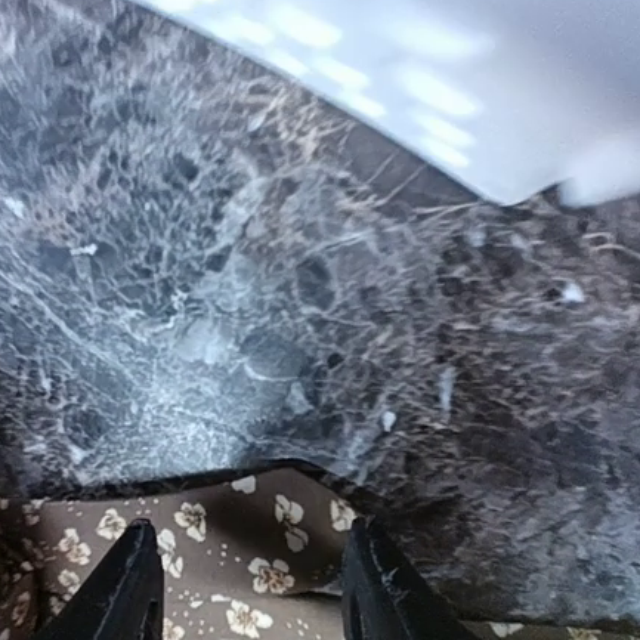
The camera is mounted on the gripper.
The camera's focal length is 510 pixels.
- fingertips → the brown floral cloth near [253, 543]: 1.7 centimetres
